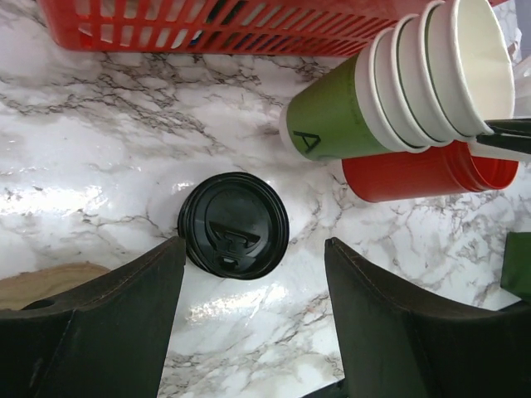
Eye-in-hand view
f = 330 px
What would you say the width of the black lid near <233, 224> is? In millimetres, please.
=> Approximately 98 millimetres.
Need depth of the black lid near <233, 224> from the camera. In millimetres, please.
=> Depth: 284 millimetres.
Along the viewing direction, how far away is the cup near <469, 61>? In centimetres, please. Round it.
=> The depth is 22 centimetres.
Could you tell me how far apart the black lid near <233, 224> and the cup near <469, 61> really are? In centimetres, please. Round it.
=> That's roughly 21 centimetres.
